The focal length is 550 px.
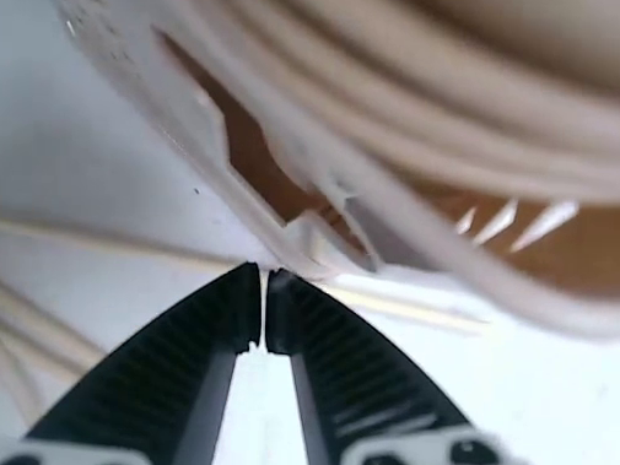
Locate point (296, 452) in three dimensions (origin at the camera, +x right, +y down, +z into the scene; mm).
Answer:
(-5, 76, 194)

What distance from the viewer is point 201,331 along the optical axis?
11.1cm

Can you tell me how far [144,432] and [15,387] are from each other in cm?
12.5

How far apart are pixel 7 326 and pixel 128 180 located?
0.063m

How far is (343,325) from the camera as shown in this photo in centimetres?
11.6

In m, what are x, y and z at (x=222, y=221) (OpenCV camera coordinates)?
(-0.031, -0.004, 0.198)

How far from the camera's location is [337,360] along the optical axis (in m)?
0.105

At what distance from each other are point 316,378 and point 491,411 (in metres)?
0.128

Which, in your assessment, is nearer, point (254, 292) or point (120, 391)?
point (120, 391)

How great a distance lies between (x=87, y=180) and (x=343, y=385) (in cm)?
13.5

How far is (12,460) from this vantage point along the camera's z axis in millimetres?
73

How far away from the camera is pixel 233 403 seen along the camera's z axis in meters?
0.192

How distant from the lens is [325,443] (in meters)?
0.085

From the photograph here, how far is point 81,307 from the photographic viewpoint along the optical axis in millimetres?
189

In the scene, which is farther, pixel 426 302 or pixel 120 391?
pixel 426 302

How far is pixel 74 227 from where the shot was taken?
0.192m

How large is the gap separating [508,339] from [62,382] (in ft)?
0.518

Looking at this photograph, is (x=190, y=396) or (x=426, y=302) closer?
(x=190, y=396)

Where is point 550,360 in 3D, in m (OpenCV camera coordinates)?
(0.089, 0.047, 0.209)

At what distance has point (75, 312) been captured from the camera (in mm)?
189

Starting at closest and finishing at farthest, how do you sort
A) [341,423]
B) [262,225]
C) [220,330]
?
[341,423], [220,330], [262,225]

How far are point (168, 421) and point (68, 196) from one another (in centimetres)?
12.9

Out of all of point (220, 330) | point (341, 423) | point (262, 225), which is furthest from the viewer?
point (262, 225)
